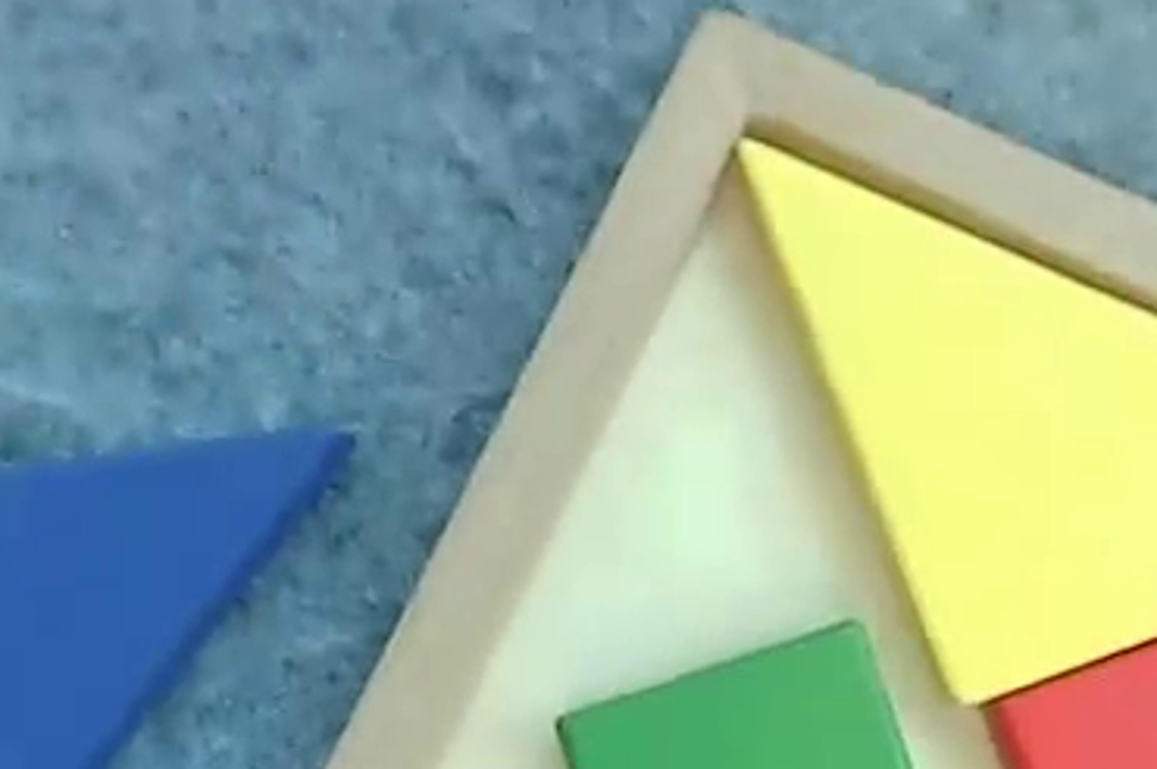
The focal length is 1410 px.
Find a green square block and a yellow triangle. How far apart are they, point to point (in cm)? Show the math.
Green square block: at (770, 758), depth ~ 15.3 cm
Yellow triangle: at (1096, 479), depth ~ 15.7 cm
Offset in the image plane ~ 4.8 cm
Depth offset = 15.7 - 15.3 = 0.4 cm
Distance = sqrt(offset in the image plane**2 + depth offset**2) = sqrt(4.8**2 + 0.4**2) = 4.8 cm
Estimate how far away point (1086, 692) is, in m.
0.154
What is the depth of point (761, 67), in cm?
16.3
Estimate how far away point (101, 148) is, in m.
0.169
